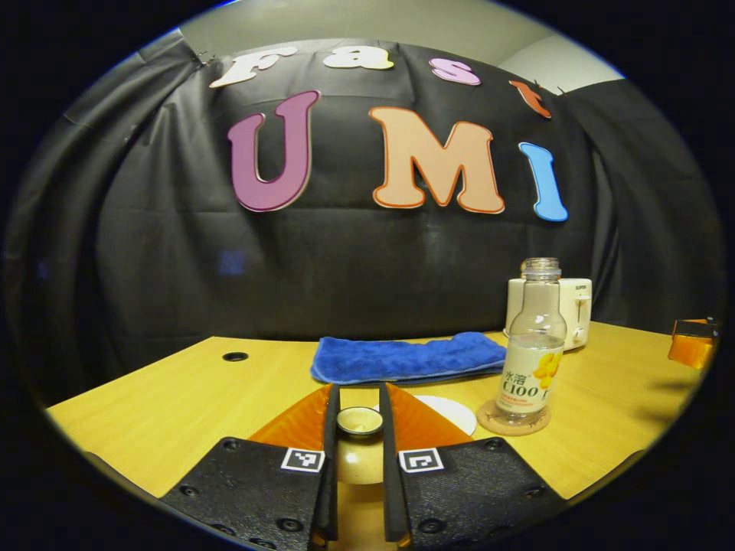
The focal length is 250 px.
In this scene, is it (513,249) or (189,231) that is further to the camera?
(513,249)

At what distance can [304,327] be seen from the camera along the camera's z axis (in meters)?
0.541

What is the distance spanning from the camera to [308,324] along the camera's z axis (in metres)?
0.542

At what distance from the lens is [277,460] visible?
0.057 meters

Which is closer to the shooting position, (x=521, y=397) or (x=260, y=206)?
(x=521, y=397)

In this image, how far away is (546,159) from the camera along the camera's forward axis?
531mm

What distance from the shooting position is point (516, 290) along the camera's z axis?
0.501 m

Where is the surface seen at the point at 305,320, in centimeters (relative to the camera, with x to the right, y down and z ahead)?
(-14.3, 11.6, 53.9)

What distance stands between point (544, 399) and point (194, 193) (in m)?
0.791

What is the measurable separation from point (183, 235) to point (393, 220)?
522mm

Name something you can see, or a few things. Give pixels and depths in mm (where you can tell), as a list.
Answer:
- lid (360, 421)
- coaster (514, 419): 174 mm

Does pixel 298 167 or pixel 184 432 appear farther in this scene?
pixel 298 167

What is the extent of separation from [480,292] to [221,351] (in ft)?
2.044

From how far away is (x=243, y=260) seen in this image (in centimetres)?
51.1

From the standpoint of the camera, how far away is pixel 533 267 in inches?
7.65

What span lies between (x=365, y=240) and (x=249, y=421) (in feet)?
1.448

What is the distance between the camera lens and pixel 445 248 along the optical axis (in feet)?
1.781

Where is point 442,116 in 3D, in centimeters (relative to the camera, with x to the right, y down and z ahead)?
(20.8, -49.0, 51.0)
